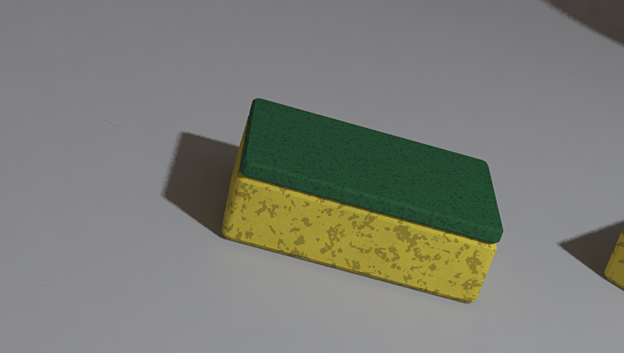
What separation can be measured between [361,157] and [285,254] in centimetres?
4.8

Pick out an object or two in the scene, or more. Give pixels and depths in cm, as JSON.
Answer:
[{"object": "sponge", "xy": [363, 201], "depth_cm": 47.5}]

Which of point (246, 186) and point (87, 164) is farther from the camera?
point (87, 164)

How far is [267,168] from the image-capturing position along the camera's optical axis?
1.546 ft

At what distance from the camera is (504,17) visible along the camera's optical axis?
2.799 feet

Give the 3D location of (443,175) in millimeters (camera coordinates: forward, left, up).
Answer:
(509, -49, 0)

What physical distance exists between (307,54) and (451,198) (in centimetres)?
21.2

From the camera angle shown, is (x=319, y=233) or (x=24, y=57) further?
(x=24, y=57)

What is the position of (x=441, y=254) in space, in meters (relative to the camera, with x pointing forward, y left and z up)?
(0.483, -0.046, -0.028)

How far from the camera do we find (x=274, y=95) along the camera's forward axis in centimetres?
62.2

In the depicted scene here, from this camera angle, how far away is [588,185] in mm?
633

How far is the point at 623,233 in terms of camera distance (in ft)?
1.762

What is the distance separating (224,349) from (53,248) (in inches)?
2.74

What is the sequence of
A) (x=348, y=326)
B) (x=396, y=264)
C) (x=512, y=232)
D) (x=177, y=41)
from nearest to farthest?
(x=348, y=326)
(x=396, y=264)
(x=512, y=232)
(x=177, y=41)

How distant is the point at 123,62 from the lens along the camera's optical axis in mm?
606

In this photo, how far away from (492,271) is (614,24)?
43.9 cm

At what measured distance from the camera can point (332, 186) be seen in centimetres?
47.3

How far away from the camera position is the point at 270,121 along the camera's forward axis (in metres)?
0.508
